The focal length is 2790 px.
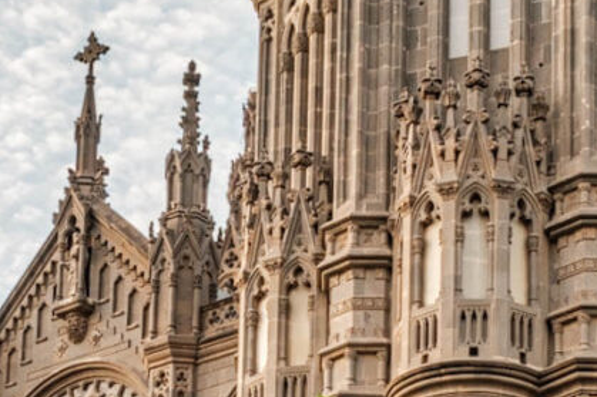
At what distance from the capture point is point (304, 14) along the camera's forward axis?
44.5 meters

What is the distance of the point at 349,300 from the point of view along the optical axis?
39.9 m

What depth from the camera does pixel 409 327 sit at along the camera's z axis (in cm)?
3874

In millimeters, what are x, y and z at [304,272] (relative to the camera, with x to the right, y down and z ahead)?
(84, 1089, 41020)

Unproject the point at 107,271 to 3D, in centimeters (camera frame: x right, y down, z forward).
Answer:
(-355, 135, 5194)

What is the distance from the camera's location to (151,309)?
49407 mm

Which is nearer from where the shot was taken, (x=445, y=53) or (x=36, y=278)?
(x=445, y=53)

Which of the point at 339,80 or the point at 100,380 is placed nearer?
the point at 339,80

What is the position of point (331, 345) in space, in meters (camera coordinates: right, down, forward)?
(0.47, 2.10, 39.88)

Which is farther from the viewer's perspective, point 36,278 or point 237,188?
point 36,278

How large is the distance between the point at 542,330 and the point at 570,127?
3156 mm

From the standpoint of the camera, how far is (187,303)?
49066 millimetres

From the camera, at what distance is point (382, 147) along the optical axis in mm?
41088

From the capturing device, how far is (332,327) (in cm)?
4021

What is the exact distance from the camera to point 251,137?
46.0 metres

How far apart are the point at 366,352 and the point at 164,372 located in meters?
9.85

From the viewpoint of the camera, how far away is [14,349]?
175 feet

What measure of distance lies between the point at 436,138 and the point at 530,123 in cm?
137

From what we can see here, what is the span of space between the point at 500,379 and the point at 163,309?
1225cm

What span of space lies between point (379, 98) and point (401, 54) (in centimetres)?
78

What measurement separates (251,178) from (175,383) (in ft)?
22.4
